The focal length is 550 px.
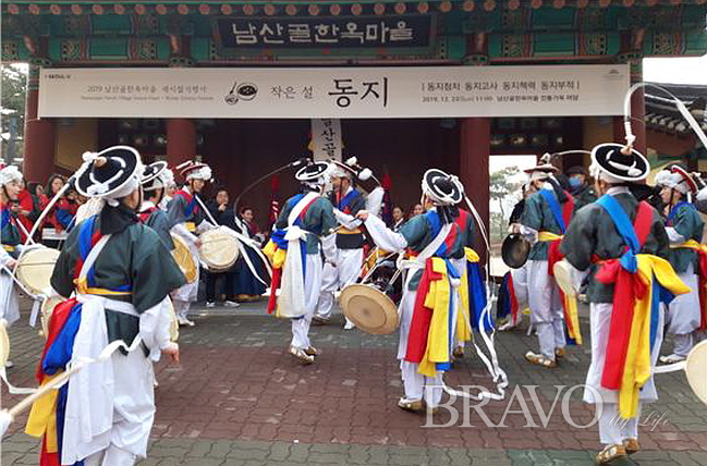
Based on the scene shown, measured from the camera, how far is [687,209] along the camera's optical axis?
18.5 feet

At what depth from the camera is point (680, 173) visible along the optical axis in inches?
228

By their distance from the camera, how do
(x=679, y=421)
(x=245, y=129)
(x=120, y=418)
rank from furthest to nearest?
(x=245, y=129) > (x=679, y=421) > (x=120, y=418)

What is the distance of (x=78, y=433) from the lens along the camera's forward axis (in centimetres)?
257

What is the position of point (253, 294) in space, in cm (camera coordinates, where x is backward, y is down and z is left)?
(-971, 108, 176)

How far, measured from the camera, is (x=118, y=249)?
2.73 m

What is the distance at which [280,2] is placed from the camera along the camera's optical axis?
26.9 feet

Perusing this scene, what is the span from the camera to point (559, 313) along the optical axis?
573 cm

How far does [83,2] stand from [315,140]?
176 inches

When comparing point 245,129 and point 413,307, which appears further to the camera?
point 245,129

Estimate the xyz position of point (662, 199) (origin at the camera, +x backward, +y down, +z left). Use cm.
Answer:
(-598, -36, -334)

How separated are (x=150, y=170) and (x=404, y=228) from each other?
235 centimetres

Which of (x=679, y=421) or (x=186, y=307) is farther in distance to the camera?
(x=186, y=307)

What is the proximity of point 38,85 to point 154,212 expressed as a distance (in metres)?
5.91

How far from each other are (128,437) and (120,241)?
3.18 feet

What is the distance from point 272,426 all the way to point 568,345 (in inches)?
152

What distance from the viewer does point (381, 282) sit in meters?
8.17

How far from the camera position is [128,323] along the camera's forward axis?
2764 mm

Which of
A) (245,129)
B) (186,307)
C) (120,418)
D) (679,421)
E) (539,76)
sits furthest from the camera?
(245,129)

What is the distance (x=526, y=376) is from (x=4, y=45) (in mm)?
10181

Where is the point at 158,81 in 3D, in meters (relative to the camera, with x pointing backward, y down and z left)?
(-9.26, -2.54, 3.26)

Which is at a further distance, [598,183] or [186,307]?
[186,307]

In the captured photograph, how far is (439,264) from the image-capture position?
4.21 metres
